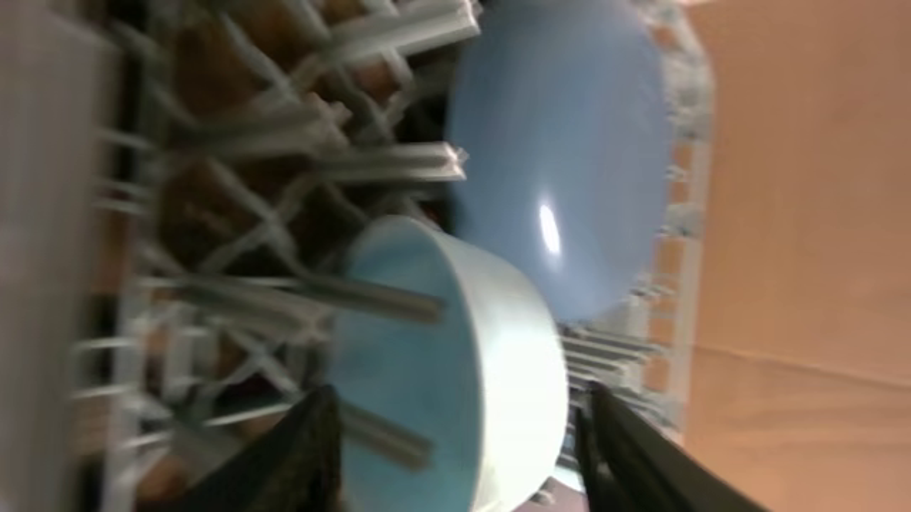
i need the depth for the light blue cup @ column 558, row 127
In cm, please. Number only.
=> 20.0
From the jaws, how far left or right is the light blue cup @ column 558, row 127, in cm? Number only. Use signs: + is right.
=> 4.6
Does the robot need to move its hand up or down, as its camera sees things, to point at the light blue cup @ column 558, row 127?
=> up
